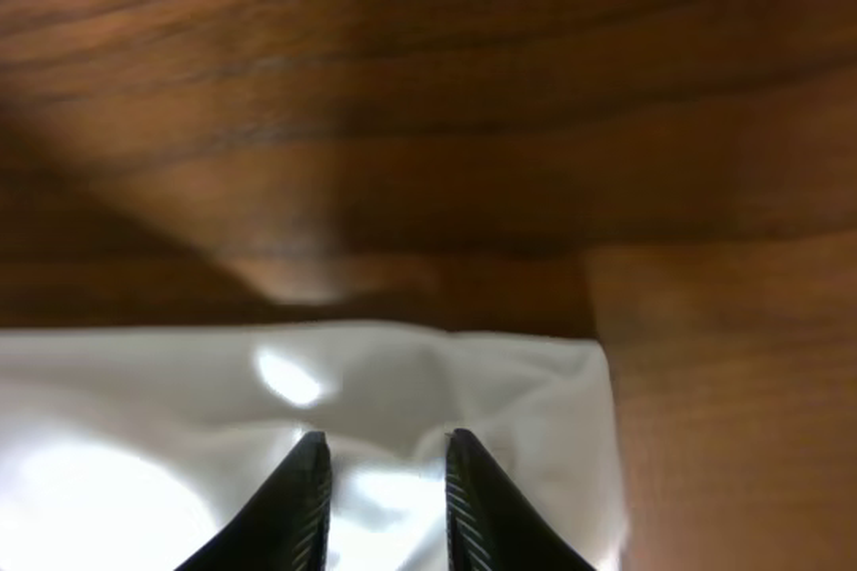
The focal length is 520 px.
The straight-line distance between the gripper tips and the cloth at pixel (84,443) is 8.2 centimeters.
